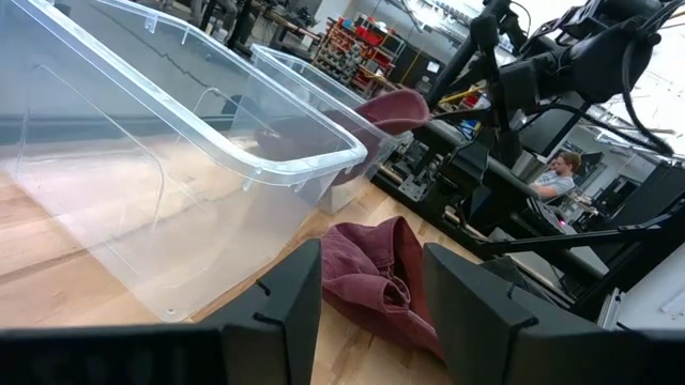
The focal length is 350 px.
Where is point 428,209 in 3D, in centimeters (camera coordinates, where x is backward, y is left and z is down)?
(-73.0, -17.5, 2.9)

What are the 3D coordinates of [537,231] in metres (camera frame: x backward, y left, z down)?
(-0.928, -0.518, 0.097)

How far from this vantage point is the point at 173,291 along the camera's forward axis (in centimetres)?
24.3

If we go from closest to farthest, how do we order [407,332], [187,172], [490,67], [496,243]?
1. [187,172]
2. [407,332]
3. [490,67]
4. [496,243]

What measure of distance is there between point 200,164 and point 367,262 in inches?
9.51

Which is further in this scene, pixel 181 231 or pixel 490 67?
pixel 490 67

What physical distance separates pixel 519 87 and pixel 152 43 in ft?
1.394

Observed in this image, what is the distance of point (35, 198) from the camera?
0.901 feet

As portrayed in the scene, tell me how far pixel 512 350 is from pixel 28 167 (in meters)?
0.348

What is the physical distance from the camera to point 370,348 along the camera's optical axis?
324mm

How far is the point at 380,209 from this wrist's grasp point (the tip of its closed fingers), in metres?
0.539

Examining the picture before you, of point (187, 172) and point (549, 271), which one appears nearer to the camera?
point (187, 172)

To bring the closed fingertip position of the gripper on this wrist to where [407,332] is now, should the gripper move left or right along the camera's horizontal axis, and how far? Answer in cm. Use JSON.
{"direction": "right", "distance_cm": 4.8}

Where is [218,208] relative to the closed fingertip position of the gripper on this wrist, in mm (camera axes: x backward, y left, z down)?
(-97, 86, -12)

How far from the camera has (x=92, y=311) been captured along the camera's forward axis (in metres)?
0.229

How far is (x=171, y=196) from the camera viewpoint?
214 millimetres

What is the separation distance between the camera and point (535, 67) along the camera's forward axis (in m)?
0.422

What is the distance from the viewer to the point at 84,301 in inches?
9.15

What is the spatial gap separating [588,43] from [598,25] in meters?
0.023

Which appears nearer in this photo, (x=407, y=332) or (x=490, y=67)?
(x=407, y=332)

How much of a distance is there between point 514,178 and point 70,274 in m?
0.980

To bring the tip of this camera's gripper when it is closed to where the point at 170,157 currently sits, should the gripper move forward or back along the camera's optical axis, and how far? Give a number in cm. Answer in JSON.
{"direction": "forward", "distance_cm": 9.4}

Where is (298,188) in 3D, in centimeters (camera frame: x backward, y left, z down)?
(-25.6, 3.5, -0.5)

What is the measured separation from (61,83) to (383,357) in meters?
0.329

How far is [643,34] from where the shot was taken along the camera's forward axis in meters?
0.344

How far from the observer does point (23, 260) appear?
23.2 cm

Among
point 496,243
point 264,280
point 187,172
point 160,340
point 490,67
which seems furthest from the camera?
point 496,243
